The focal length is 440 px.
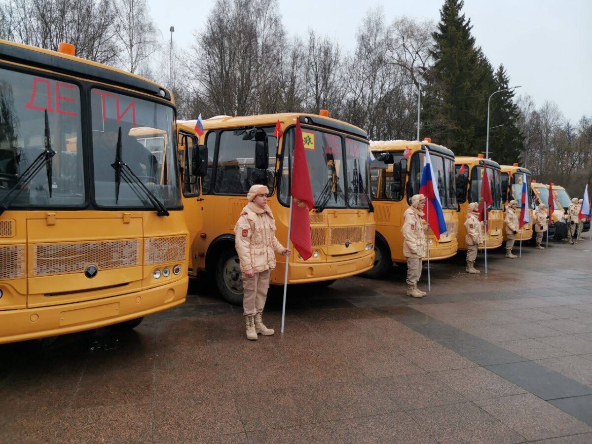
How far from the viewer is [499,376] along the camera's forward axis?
4773mm

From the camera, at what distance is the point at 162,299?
479 centimetres

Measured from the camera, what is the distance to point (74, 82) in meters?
4.25

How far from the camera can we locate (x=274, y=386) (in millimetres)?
4336

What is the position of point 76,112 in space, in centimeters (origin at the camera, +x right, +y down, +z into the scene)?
(-214, -107, 424)

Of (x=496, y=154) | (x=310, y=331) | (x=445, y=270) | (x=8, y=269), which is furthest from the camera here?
(x=496, y=154)

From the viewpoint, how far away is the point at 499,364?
5.12 metres

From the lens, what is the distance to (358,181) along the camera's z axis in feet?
25.5

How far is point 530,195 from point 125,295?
17.0 meters

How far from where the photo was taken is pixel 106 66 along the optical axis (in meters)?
4.48

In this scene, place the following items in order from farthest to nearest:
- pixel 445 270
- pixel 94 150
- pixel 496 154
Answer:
pixel 496 154, pixel 445 270, pixel 94 150

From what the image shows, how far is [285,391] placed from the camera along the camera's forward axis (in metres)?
4.25

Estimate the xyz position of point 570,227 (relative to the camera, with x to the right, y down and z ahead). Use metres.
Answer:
(12.70, 0.26, 20.12)

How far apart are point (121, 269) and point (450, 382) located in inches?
142

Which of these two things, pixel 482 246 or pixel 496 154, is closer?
pixel 482 246

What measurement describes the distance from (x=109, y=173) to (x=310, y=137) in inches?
132

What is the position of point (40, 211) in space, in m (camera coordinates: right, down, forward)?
(-2.28, -0.09, 3.88)

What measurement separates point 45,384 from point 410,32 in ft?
127

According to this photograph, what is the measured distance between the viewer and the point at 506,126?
4803 centimetres

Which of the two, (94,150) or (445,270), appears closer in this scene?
(94,150)

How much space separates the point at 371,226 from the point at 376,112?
27.6m

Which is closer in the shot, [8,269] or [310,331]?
[8,269]

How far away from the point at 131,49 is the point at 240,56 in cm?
617
